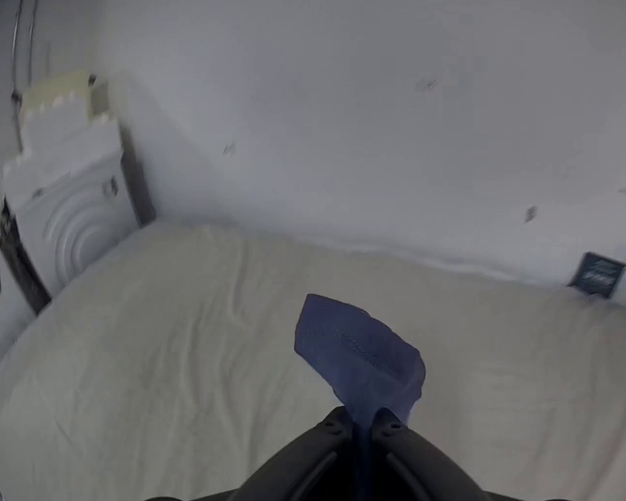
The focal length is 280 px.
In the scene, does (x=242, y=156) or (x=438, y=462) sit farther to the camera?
(x=242, y=156)

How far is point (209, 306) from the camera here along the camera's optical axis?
0.632 meters

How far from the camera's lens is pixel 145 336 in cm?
56.1

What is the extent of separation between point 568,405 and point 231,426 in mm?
606

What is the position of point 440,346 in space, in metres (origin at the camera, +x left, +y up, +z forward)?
(-0.246, -0.184, 0.472)

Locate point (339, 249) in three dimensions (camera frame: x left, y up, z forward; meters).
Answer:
(-0.077, 0.004, 0.806)

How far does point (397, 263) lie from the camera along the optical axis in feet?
2.378

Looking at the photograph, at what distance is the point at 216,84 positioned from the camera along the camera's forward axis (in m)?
0.842

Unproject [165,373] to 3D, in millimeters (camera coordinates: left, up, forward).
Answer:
(306, -230, 473)

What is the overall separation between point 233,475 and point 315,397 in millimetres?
188

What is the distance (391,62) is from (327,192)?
1.400 feet

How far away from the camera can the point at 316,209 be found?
90.4cm

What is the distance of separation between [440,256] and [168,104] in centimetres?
119.7

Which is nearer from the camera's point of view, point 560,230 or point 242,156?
point 560,230

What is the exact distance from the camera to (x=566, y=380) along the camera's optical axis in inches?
13.27

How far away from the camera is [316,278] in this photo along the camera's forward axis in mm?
692

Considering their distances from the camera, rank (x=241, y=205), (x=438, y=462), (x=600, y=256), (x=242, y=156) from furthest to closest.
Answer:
(x=241, y=205)
(x=242, y=156)
(x=600, y=256)
(x=438, y=462)

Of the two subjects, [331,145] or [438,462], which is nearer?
[438,462]

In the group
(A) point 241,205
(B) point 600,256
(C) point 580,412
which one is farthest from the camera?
(A) point 241,205

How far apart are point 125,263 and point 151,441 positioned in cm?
68.2

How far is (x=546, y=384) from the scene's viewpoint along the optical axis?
0.344 m

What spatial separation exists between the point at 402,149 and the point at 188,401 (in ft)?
2.488

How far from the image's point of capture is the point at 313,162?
32.66 inches
